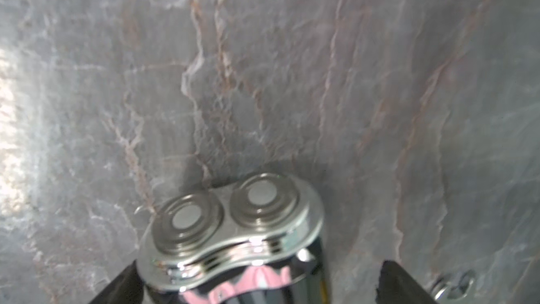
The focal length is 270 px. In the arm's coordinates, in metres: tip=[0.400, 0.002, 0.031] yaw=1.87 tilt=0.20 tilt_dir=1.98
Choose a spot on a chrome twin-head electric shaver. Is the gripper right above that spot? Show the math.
Chrome twin-head electric shaver: pixel (234, 271)
Going straight down, the gripper lands at: (258, 282)
Offset right in the picture ≈ -0.009 m
Offset up in the picture ≈ 0.022 m
Picture right, in the arm's axes = (cos(yaw), sin(yaw)) = (cos(1.87), sin(1.87)) = (-0.295, 0.956)
Picture up, in the arm's axes = (-sin(yaw), cos(yaw)) = (-0.956, -0.295)
Move = offset right × picture right + offset up × picture up = -0.009 × (-0.295, 0.956) + 0.022 × (-0.956, -0.295) = (-0.018, -0.015) m
Goal = tip + move = (0.400, 0.002) + (-0.018, -0.015) = (0.382, -0.013) m
Distance to move = √((-0.018)² + (-0.015)²) = 0.023 m
Lined up (within 0.02 m)? 0.023 ≥ 0.02, so no
